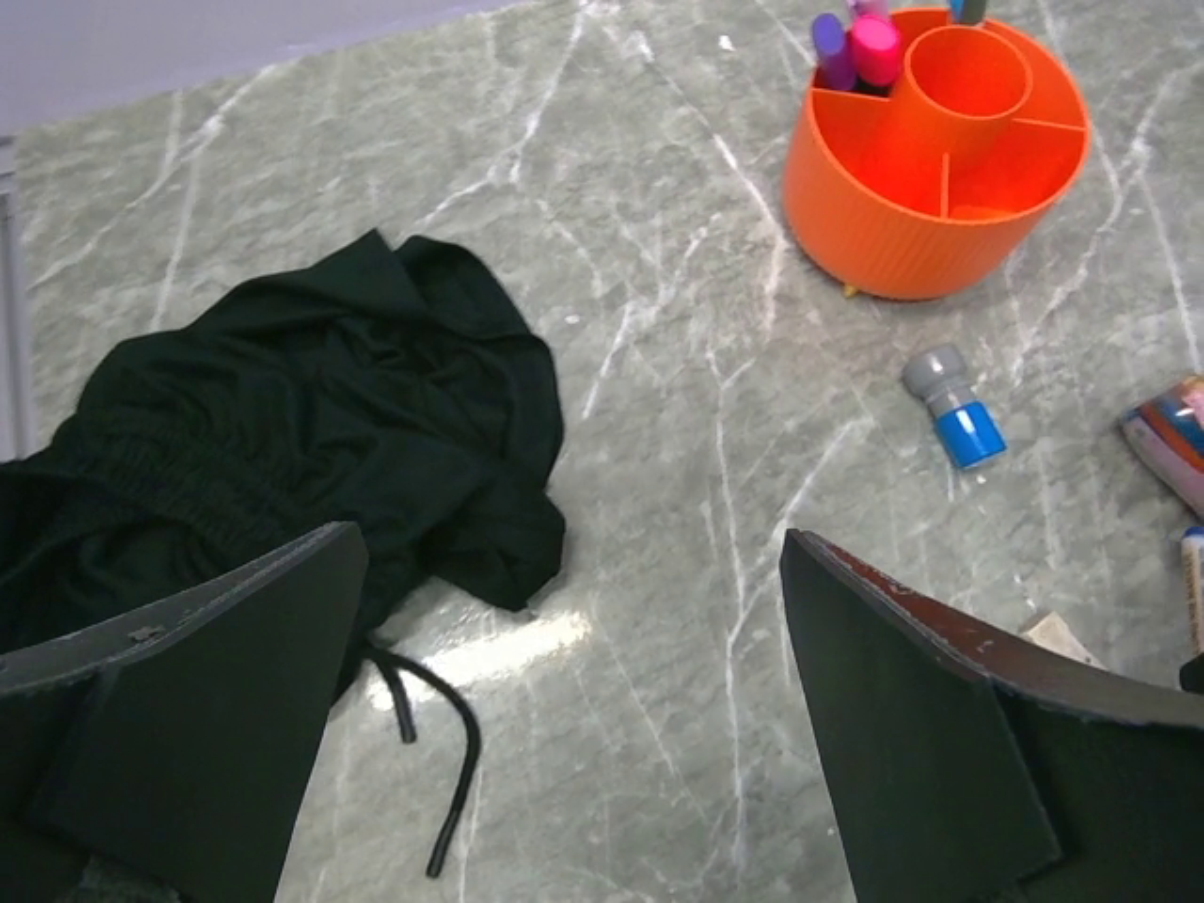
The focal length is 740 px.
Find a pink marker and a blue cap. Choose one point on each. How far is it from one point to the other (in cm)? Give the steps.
Pink marker: pixel (875, 38), depth ≈ 36.9 cm
Blue cap: pixel (967, 431), depth ≈ 40.2 cm
Gap across the image ≈ 20.8 cm
Depth gap = 40.2 − 36.9 = 3.3 cm
Distance = √(gap across the image² + depth gap²) = √(20.8² + 3.3²) = 21.1 cm
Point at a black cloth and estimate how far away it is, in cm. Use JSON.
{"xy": [369, 386], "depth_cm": 39.0}
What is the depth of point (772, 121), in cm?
50.8
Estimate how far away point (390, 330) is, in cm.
41.6
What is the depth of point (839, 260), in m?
0.426
